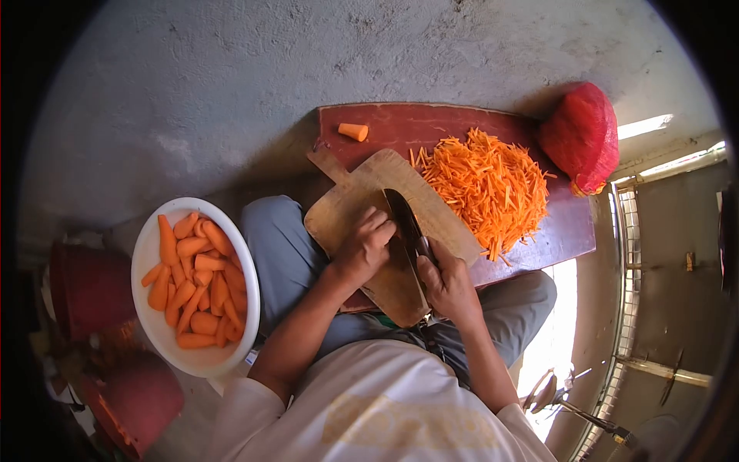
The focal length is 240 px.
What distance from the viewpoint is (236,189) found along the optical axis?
828 millimetres

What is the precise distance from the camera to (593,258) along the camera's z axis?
1113 millimetres

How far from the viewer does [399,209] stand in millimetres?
437

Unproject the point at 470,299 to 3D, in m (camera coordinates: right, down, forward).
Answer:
(0.135, 0.084, 0.320)

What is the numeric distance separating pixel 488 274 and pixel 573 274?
1086 millimetres

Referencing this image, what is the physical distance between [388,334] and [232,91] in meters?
0.580

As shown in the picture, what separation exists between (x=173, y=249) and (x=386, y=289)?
0.477 m

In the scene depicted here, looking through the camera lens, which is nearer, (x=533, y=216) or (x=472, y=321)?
(x=472, y=321)

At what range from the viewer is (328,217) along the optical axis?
0.420m

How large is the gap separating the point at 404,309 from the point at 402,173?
0.259 m

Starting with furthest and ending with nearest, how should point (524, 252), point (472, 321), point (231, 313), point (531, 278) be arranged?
point (524, 252), point (531, 278), point (231, 313), point (472, 321)

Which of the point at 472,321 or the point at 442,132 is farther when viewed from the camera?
the point at 442,132

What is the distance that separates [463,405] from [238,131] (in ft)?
2.356

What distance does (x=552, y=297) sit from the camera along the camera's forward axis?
43.2cm

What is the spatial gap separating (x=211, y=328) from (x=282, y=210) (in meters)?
0.338

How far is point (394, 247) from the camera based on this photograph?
43.9 cm

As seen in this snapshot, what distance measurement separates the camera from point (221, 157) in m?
0.568

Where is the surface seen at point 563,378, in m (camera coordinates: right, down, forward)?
(1.169, 0.857, 0.945)

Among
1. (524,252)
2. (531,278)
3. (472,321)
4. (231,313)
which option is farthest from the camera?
(524,252)

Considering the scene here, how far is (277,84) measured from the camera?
35.2cm

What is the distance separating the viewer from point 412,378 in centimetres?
28.7

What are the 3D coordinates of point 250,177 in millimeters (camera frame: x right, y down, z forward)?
(-477, -242, 763)
